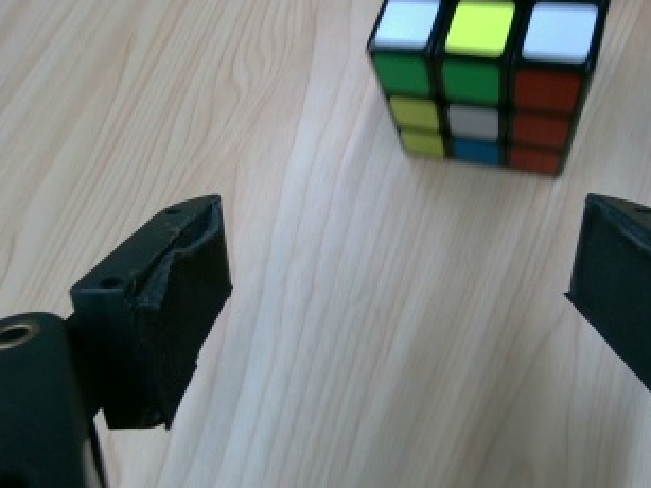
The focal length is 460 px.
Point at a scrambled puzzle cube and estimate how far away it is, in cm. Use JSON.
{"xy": [482, 47], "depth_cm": 11.4}
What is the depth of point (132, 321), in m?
0.070
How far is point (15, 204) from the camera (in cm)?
21.2
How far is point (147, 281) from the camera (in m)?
0.075
